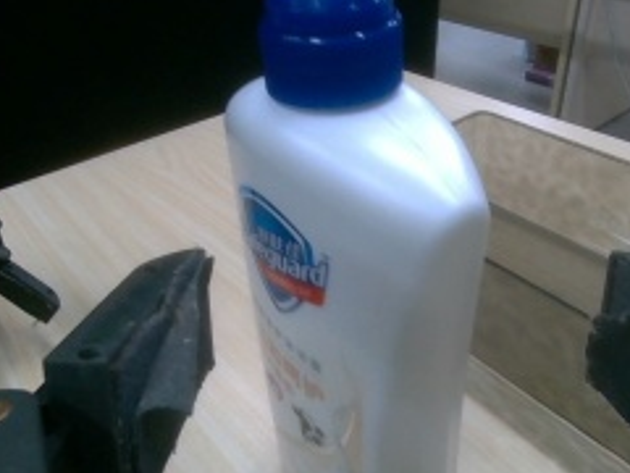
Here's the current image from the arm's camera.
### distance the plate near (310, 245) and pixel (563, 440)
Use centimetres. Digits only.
Not in view

### Need the farther of pixel (93, 24) and pixel (274, 308) from the camera.
pixel (93, 24)

### Please report the distance between the lens and the bottle near (360, 256). Use centimetres. Digits only.
13.9

### Judge whether pixel (69, 9) lies more than 230 centimetres away from the camera.
No

